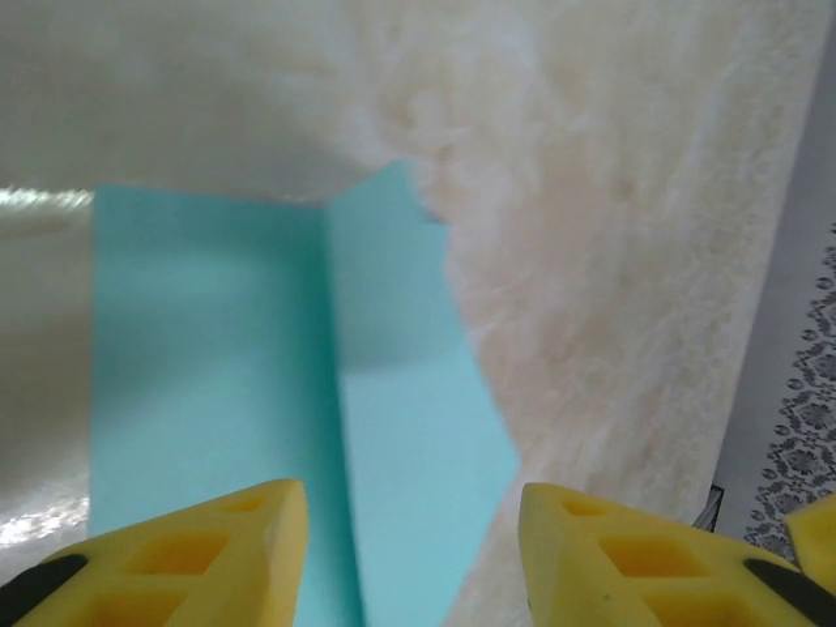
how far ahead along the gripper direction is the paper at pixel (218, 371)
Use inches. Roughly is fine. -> Around 1 inch forward.
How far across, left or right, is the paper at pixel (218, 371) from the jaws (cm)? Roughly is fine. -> For the paper at pixel (218, 371): 4 centimetres left.
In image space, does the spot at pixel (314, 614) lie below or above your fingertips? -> The spot at pixel (314, 614) appears below the fingertips in the shot.
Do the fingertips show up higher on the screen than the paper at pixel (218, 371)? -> No.
